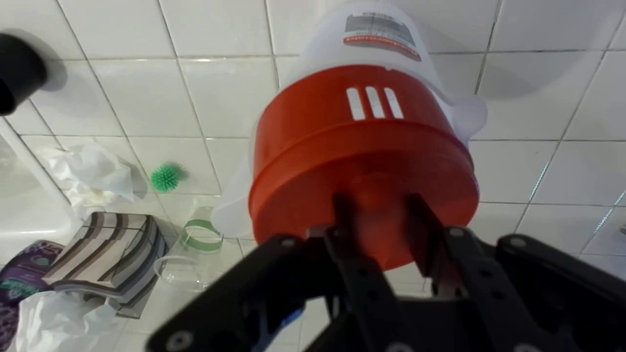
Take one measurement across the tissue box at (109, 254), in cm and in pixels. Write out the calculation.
Actual size ≈ 13.3 cm
Endpoints: (94, 294), (125, 214)
Size in pixels = √((125 - 94)² + (294 - 214)²) = 86 px
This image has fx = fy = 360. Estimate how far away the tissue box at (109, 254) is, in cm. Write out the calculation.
Distance from the camera = focal length · actual size / size in pixels = 360 · 13.3 / 86 = 55.7 cm
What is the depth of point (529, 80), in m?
0.386
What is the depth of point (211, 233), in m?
0.567
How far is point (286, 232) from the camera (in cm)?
17.0
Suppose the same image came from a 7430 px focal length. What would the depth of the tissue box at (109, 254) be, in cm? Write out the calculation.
Distance from the camera = focal length · actual size / size in pixels = 7430 · 13.3 / 86 = 1149.1 cm
